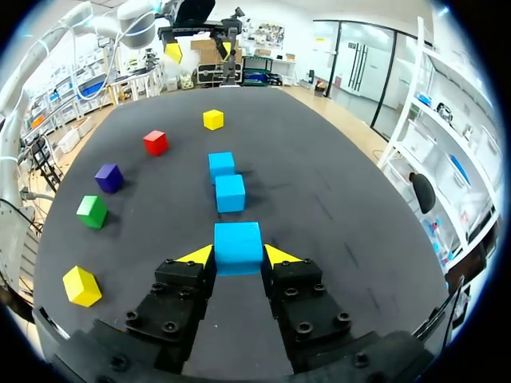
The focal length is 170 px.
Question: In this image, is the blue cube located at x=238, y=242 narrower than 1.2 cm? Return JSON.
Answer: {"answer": false}

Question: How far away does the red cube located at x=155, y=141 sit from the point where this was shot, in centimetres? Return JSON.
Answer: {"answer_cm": 23.9}

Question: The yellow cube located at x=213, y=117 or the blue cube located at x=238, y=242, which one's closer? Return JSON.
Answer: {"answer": "blue cube"}

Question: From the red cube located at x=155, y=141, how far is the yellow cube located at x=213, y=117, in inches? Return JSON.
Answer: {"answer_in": 4.8}

